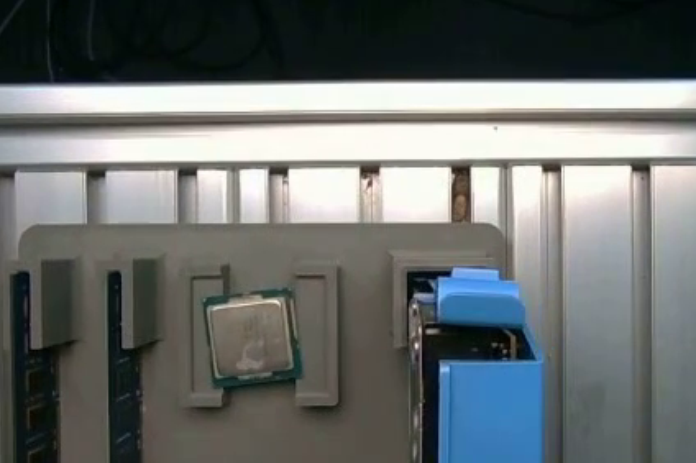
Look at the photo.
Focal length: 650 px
Q: Jaw opening for the seated chip? In cm, please. Answer in JSON.
A: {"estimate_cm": 3.5}
Q: How far does the camera sit from the seated chip? In cm, please. Answer in JSON.
A: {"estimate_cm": 26.4}
